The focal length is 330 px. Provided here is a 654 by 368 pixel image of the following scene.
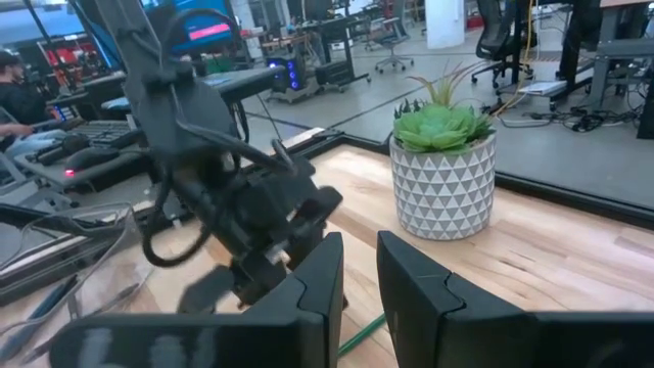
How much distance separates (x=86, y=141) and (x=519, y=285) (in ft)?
3.553

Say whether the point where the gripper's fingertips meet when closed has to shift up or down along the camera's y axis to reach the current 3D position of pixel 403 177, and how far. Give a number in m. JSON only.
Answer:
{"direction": "up", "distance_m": 0.028}

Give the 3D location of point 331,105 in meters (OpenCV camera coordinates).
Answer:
(0.041, -1.045, 4.392)

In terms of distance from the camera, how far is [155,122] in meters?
0.238

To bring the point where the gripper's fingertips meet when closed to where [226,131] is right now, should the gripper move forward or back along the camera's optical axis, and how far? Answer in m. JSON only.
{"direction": "forward", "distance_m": 0.139}

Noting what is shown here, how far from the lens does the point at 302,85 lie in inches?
195.74

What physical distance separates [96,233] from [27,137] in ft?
11.027

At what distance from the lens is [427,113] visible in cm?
41.5

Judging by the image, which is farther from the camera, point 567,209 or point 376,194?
point 376,194

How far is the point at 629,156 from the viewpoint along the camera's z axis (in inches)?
80.11

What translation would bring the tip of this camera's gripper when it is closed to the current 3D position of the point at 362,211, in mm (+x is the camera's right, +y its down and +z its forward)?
(45, 24, 435)

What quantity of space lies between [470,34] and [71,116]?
592.9 cm

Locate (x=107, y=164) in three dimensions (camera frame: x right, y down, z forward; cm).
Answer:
(-56.2, -5.3, 83.9)

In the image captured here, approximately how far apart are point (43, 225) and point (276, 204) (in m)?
0.466

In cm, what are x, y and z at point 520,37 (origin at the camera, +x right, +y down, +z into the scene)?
(187.8, -144.3, 321.6)

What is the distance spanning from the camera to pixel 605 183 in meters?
1.862

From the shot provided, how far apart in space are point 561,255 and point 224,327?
0.452m

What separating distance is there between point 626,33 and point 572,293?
3.043 metres

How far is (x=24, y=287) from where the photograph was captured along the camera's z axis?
518 millimetres

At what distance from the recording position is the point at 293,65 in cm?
485.7

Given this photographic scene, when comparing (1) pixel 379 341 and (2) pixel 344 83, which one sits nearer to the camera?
(1) pixel 379 341

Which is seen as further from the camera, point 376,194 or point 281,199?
point 376,194

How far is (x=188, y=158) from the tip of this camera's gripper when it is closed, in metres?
0.181

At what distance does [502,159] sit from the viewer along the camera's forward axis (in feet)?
7.647

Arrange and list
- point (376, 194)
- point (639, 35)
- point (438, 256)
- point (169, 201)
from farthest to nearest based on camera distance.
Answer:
point (639, 35)
point (169, 201)
point (376, 194)
point (438, 256)

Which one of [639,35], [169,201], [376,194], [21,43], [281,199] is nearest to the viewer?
[281,199]

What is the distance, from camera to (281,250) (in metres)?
0.296
